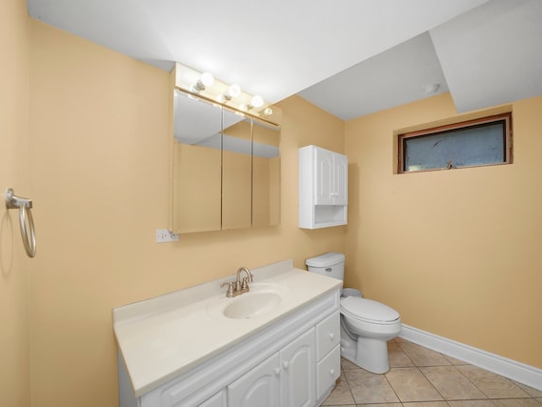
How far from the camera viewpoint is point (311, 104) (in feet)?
6.98

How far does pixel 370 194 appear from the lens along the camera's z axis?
7.67 feet

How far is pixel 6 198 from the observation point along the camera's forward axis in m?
0.69

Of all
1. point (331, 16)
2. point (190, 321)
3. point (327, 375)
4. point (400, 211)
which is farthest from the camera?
point (400, 211)

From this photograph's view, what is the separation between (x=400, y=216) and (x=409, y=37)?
159cm

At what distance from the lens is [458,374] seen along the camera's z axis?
5.40 feet

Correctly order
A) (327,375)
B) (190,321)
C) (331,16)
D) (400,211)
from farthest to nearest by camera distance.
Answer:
1. (400,211)
2. (327,375)
3. (190,321)
4. (331,16)

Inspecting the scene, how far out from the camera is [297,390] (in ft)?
4.04

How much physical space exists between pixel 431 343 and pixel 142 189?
8.86ft

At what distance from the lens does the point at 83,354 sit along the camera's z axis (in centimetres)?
104

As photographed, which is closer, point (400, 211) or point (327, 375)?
point (327, 375)

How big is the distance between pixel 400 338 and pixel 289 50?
2677 millimetres

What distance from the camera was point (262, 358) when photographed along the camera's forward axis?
106cm

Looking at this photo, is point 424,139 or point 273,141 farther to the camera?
point 424,139

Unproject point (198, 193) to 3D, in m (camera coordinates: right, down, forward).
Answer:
(-0.43, -0.06, 1.34)

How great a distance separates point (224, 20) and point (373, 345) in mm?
2328

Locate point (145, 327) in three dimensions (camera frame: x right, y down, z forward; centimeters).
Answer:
(-61, 60, 109)

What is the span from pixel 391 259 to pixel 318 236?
0.80 metres

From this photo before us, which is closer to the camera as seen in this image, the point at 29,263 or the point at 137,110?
the point at 29,263

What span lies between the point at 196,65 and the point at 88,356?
1.58 metres

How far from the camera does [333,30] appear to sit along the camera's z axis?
3.29 feet

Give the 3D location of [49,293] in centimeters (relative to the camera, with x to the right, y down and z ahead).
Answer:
(-95, 38, 97)

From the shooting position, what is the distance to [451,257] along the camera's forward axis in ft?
6.04
